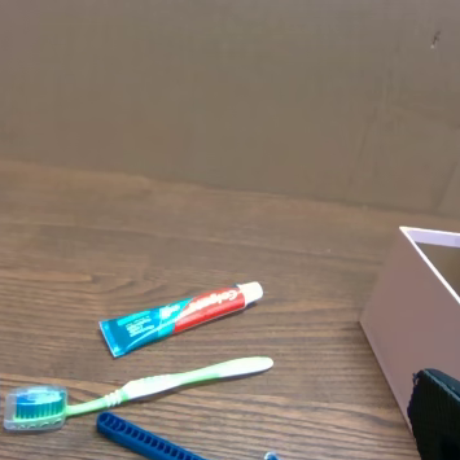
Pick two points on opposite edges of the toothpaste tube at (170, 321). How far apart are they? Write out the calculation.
True size ≈ 14.3 cm
Opposite edges: (105, 340), (261, 297)
Size in pixels = √((261 - 105)² + (340 - 297)²) = 162 px
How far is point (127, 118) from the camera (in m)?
0.569
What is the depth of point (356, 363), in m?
0.345
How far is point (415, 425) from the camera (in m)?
0.095
